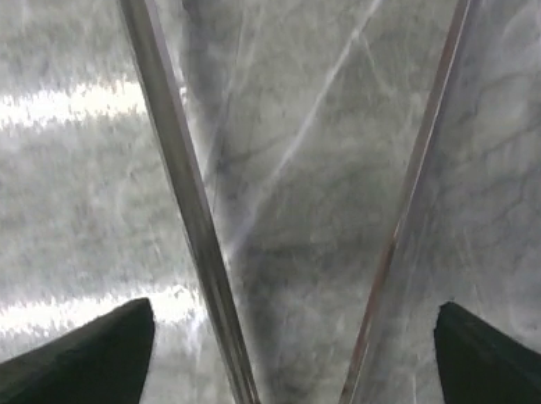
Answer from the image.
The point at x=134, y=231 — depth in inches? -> About 7.3 inches
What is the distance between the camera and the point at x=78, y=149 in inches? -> About 7.2 inches
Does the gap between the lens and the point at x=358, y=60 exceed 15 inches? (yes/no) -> No
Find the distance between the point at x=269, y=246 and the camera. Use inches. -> About 7.1 inches
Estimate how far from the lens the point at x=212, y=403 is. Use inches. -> About 7.7 inches
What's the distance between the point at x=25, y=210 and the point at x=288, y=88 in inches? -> About 3.8 inches
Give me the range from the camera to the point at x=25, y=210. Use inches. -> About 7.5 inches
